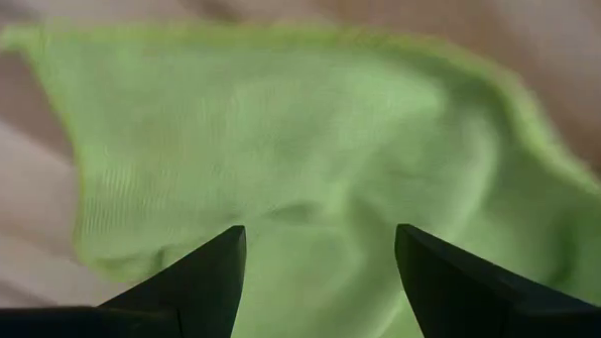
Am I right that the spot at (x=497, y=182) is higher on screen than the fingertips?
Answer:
Yes.
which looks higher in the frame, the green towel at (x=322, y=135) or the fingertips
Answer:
The green towel at (x=322, y=135).
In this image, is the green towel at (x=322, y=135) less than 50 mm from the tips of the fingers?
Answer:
Yes.
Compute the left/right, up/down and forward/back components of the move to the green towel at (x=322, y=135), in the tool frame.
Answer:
2 mm to the right, then 31 mm up, then 16 mm forward.
